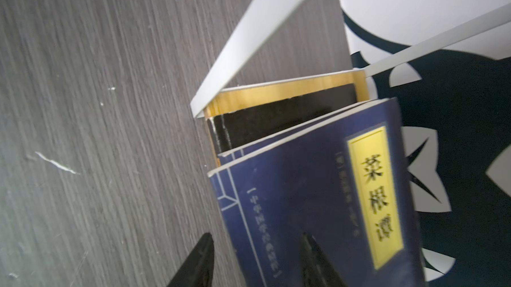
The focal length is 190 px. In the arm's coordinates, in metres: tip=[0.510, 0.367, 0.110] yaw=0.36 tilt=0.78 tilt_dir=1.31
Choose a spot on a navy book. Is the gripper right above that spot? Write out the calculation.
Navy book: at (293, 196)
Where the gripper would land: (252, 239)
Gap right in the image ≈ 0.022 m
Gap up in the image ≈ 0.018 m
Image right, in the arm's axes = (cos(yaw), sin(yaw)) = (cos(0.36), sin(0.36)) = (0.936, 0.352)
Image up, in the arm's axes = (-sin(yaw), cos(yaw)) = (-0.352, 0.936)
Move = gap right × image right + gap up × image up = 0.022 × (0.936, 0.352) + 0.018 × (-0.352, 0.936) = (0.014, 0.025) m
New position = tip + move = (0.510, 0.367) + (0.014, 0.025) = (0.524, 0.392) m
Length of the move = √(0.014² + 0.025²) = 0.029 m
Lined up (within 0.02 m)? 0.029 ≥ 0.02, so no
